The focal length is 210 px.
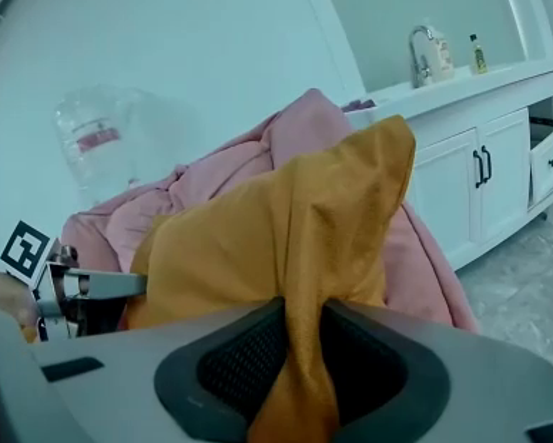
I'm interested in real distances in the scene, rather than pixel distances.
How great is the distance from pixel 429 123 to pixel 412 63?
61.8 cm

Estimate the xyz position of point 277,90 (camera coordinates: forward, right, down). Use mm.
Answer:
(830, -7, -566)

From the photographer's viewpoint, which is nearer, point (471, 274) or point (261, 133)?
point (261, 133)

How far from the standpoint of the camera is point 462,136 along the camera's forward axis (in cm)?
43.5

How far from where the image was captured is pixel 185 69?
2.608 ft

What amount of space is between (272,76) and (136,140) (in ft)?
2.187

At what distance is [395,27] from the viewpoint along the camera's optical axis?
2.455 ft

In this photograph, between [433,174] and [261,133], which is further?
[433,174]

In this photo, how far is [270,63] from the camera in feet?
2.556

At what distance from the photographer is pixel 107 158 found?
2.388ft

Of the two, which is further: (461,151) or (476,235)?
(476,235)

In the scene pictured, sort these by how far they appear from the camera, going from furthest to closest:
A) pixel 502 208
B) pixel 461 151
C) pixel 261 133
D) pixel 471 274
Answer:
pixel 471 274
pixel 502 208
pixel 461 151
pixel 261 133

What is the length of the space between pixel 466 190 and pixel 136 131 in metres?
1.301

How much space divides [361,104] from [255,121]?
1.510ft

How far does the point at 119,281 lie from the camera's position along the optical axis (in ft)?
0.777

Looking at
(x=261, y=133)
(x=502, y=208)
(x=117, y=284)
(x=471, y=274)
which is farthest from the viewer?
(x=471, y=274)

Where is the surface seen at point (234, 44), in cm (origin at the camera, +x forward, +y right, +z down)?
(74.6, -20.3, -75.0)

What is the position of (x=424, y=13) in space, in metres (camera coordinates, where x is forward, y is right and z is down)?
(0.687, 0.789, -1.135)

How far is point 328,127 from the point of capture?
26.5cm

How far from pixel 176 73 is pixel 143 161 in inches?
16.66

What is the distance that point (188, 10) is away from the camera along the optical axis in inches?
26.44

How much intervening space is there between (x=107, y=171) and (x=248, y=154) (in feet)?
2.445

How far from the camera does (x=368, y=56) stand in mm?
828
